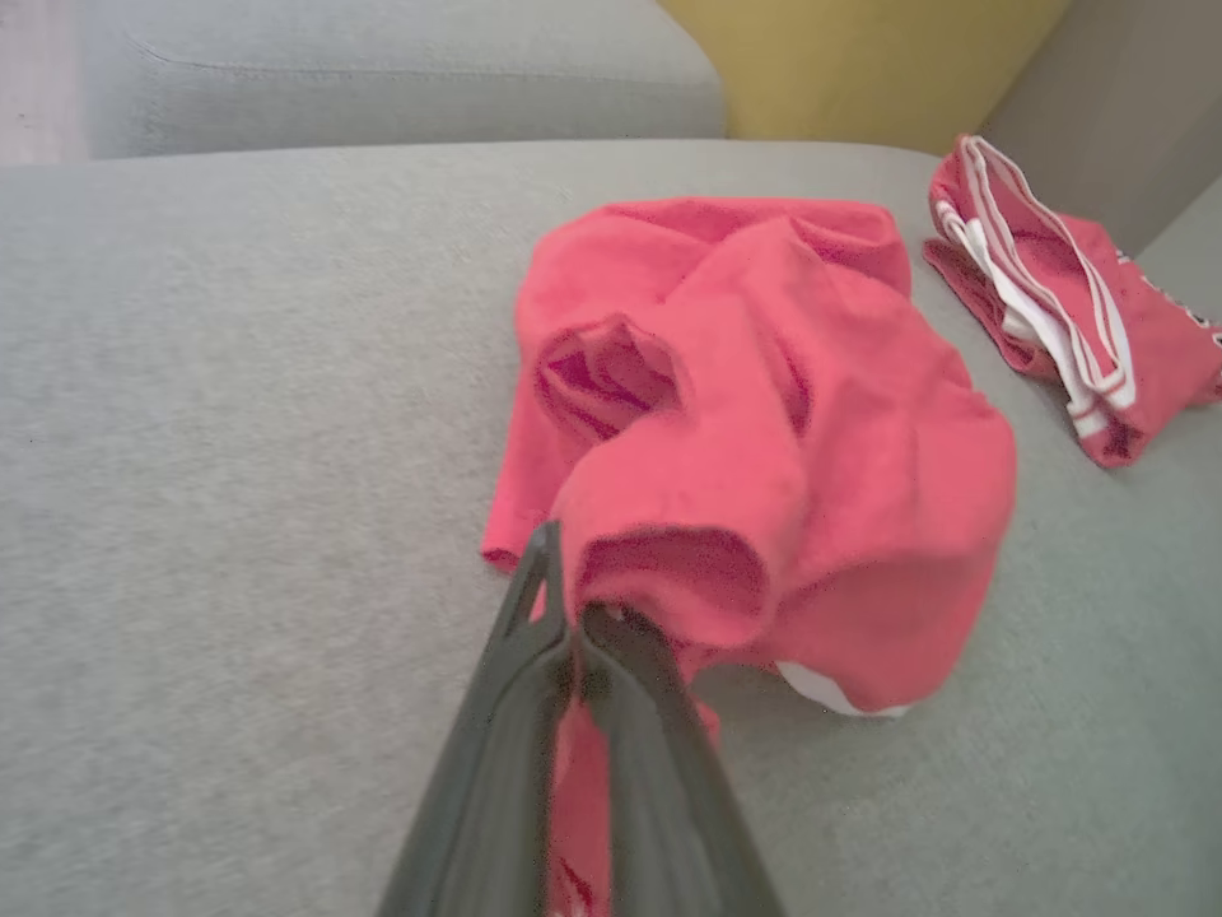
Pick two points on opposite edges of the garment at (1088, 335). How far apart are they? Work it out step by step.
Real size ≈ 17.5 cm
Opposite edges: (931, 204), (1178, 410)
Size in the image = √((1178 − 931)² + (410 − 204)²) = 322 px
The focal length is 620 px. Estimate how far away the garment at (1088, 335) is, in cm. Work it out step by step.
Distance from the camera = focal length × real size ÷ size in the image = 620 × 17.5 ÷ 322 = 33.7 cm
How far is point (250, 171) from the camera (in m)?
0.284
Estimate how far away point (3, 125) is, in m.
0.819
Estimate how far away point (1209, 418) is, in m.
0.378
